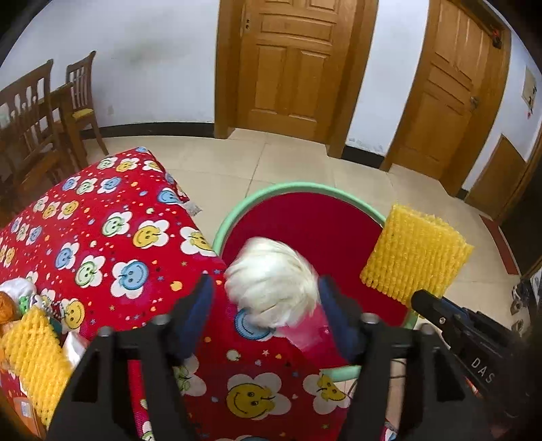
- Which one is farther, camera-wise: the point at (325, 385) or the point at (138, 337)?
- the point at (325, 385)
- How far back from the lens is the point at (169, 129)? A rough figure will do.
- 1466 mm
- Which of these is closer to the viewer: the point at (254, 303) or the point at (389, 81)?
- the point at (254, 303)
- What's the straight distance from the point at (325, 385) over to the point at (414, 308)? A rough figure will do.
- 94 mm
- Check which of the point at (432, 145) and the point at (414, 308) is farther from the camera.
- the point at (432, 145)
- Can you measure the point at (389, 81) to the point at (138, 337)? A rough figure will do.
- 1577 mm
